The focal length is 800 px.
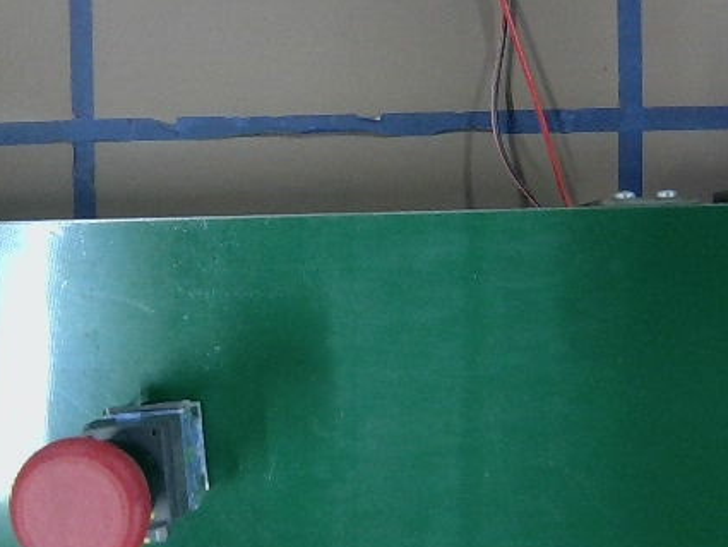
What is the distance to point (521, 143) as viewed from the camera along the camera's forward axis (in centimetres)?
34.0

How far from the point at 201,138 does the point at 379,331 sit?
13.2 centimetres

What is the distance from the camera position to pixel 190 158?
350 mm

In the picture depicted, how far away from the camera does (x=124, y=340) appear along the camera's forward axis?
28.1cm

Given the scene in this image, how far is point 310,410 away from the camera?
27.7 cm

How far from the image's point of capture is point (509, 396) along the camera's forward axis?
0.895 feet

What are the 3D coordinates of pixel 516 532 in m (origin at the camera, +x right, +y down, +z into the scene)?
(0.053, 0.090, 0.272)

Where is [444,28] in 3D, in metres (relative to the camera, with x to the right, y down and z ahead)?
(0.034, -0.104, 0.341)

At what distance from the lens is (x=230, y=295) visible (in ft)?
0.914

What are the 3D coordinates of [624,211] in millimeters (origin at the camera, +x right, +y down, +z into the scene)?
(88, -21, 268)

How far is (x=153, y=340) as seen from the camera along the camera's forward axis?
28.1 centimetres

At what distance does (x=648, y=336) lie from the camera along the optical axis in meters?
0.269

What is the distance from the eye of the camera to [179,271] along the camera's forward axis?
0.917ft

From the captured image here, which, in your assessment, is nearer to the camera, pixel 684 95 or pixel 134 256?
pixel 134 256

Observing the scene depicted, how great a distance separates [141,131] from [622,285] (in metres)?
0.213

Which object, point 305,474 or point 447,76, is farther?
point 447,76

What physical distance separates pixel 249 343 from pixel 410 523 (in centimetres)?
8.4

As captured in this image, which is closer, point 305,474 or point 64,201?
point 305,474

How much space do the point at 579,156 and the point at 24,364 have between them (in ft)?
0.767

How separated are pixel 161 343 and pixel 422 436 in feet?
0.317

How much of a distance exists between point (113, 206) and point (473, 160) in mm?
158
